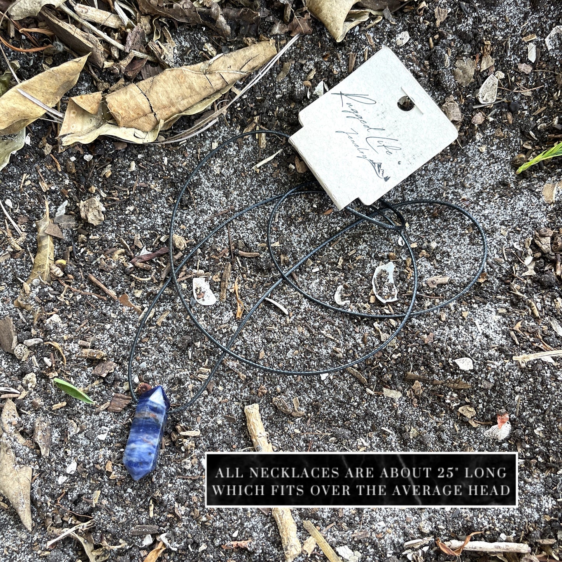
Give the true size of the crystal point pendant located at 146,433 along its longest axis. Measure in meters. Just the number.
0.039
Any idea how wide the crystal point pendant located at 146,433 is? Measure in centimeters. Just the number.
1.3
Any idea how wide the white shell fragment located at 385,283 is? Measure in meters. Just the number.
0.009
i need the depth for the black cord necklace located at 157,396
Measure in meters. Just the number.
0.219
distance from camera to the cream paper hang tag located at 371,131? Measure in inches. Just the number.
9.0
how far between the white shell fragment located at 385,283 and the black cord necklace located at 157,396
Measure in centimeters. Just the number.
10.8
